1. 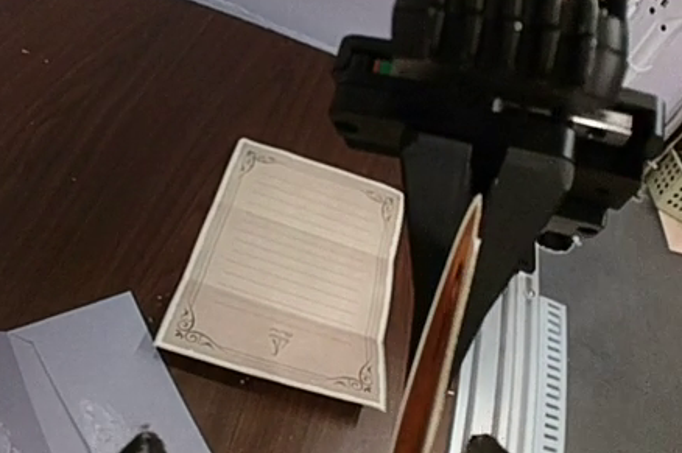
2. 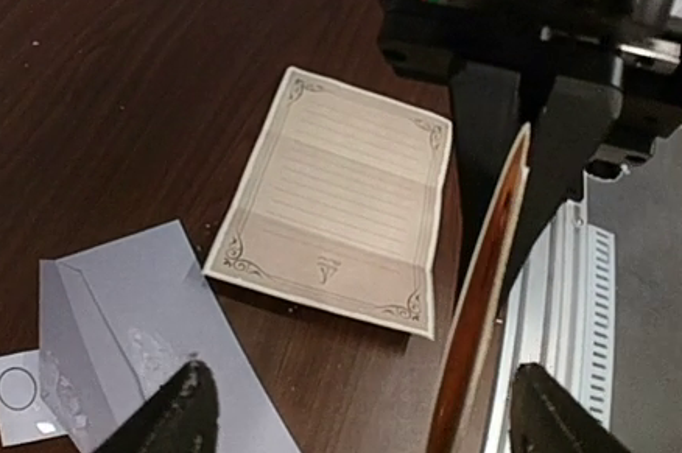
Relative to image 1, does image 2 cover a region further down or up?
Down

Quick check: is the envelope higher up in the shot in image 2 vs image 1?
Yes

